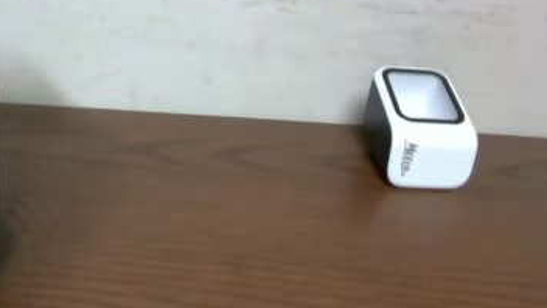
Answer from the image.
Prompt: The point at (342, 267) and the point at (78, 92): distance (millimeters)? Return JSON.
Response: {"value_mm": 387}

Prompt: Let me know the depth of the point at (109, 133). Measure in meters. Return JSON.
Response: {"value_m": 0.55}

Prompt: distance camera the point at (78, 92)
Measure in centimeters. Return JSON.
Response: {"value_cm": 60}

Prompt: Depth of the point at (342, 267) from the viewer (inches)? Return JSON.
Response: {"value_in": 15}

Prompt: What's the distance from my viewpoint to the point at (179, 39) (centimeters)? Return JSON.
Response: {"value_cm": 58}

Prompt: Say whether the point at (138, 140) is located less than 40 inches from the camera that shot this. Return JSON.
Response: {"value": true}

